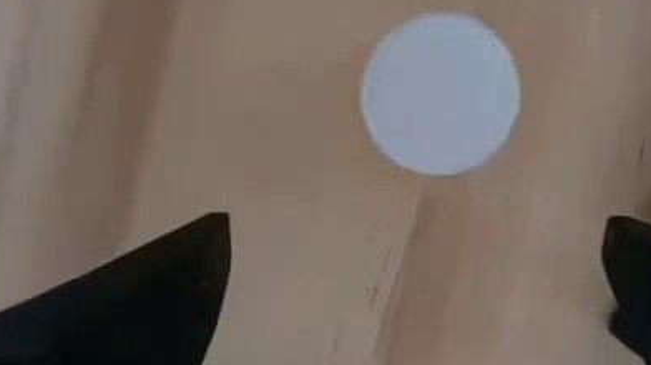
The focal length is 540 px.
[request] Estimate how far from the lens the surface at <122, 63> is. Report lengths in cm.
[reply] Approximately 20.8 cm.
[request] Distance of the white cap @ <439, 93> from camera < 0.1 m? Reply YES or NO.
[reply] NO.
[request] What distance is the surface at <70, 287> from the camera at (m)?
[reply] Approximately 0.077 m.
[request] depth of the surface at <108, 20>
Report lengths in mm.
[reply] Approximately 205 mm.
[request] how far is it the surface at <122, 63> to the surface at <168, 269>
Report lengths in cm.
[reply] Approximately 14.8 cm.
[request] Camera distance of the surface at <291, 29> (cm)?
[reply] Approximately 20.5 cm.
